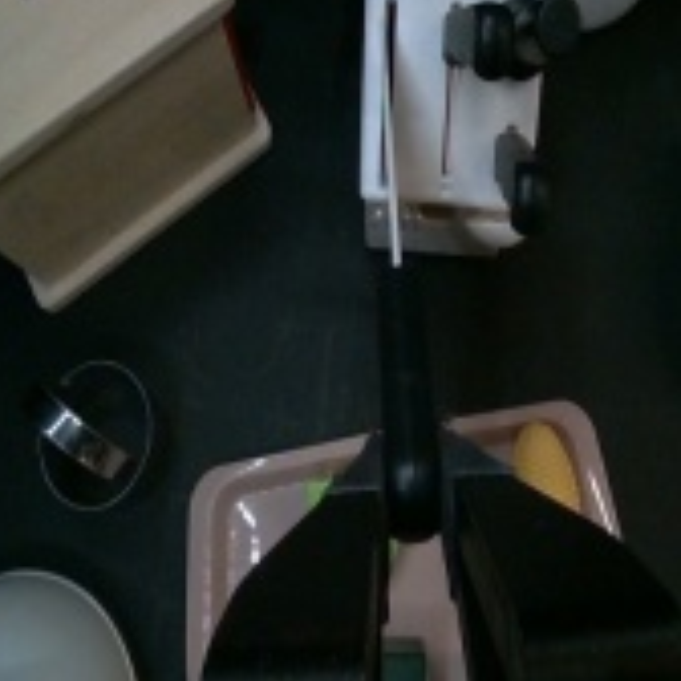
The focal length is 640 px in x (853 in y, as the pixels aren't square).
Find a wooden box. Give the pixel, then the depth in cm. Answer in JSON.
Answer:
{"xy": [62, 62], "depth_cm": 26.8}

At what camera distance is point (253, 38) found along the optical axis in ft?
1.25

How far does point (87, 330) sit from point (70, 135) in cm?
10.1

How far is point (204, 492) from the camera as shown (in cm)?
32.6

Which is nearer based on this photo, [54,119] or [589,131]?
[54,119]

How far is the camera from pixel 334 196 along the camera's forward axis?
361 mm

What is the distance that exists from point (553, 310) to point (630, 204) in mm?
65

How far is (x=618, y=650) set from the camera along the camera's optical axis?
0.07 metres

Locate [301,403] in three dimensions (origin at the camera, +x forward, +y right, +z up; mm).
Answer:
(342, -20, -25)

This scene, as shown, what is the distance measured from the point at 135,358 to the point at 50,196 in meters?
0.08

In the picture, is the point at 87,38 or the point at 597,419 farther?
the point at 597,419

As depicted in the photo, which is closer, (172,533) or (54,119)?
(54,119)

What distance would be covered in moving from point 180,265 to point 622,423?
249 mm

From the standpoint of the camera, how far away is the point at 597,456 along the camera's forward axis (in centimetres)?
31.4

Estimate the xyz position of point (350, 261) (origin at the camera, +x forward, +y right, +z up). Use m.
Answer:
(0.353, 0.006, 0.033)

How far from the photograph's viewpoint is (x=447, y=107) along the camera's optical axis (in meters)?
0.24

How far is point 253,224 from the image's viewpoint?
36.2 centimetres

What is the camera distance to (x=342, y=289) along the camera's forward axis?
1.152 feet
